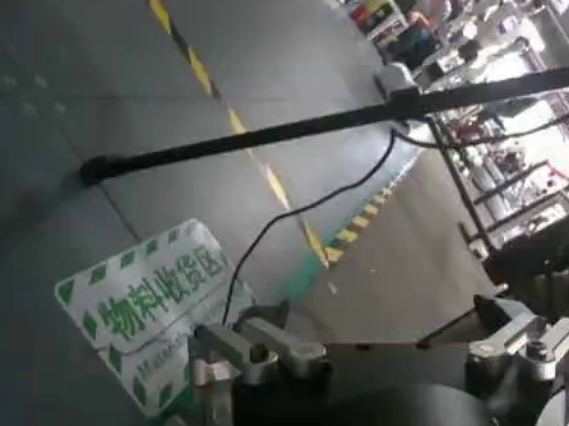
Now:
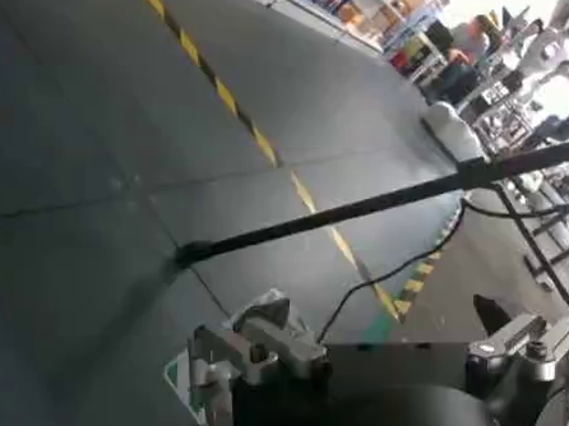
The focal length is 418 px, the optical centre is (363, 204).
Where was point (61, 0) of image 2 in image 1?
out of view
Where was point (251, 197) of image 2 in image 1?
[179, 123]
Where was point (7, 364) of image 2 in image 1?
out of view
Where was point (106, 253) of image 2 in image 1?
out of view
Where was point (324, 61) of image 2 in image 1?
[278, 0]
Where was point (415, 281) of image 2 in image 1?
[349, 231]
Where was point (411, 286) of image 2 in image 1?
[344, 235]
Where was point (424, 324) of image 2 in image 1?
[353, 273]
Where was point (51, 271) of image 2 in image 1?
out of view
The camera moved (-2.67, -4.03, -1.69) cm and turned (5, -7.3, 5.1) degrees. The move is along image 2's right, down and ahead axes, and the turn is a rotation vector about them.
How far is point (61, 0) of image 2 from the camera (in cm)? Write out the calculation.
Match in image 1: out of view, so can't triangulate
Estimated depth: about 75.1 cm
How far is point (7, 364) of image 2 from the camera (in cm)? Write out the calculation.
Match in image 1: out of view, so can't triangulate
Estimated depth: about 37.7 cm
